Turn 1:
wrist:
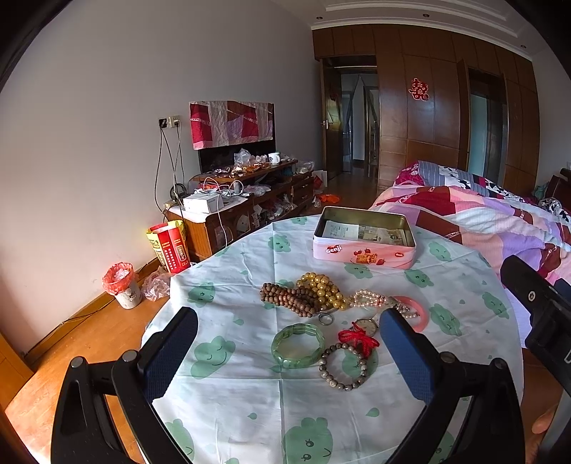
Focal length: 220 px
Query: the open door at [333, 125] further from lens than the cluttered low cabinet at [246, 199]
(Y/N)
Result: Y
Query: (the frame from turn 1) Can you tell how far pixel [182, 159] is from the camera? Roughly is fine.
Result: 1.4 metres
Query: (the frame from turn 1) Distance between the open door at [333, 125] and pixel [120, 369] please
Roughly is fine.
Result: 3.9 metres
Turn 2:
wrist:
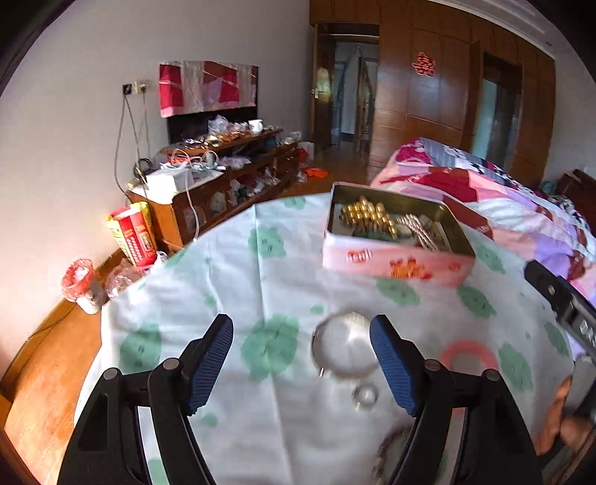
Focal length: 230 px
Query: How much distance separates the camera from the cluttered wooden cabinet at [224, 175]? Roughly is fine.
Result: 1.2 metres
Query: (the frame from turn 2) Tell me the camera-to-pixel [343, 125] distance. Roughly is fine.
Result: 3.8 metres
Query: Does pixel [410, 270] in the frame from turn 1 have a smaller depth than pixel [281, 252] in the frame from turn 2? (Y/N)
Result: N
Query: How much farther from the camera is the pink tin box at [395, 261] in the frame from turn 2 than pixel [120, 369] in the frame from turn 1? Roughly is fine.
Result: 0.2 metres
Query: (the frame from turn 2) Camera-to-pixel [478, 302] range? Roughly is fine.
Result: 0.2 metres
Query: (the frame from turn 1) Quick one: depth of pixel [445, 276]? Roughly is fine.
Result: 0.3 metres
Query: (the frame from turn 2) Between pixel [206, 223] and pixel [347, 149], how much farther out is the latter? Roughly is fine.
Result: 2.4 metres
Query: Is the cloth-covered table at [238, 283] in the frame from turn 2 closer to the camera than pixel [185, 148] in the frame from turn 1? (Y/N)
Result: Y
